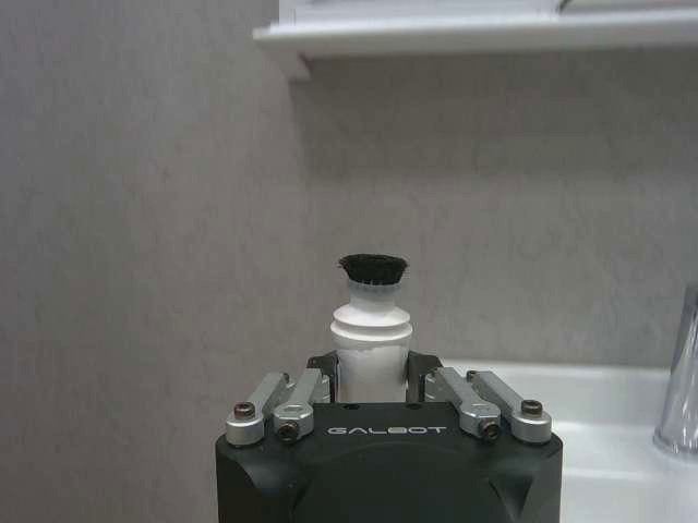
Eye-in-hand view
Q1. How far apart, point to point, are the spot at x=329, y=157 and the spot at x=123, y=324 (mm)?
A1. ~392 mm

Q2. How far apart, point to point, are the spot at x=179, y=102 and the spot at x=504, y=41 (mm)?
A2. ~414 mm

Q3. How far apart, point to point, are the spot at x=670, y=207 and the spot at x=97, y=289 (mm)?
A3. ~781 mm

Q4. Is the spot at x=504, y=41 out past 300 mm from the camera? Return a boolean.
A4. true

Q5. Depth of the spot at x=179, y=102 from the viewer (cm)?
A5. Approximately 57.9 cm.

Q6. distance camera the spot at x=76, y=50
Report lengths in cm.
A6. The camera is 58.6 cm from the spot at x=76, y=50.

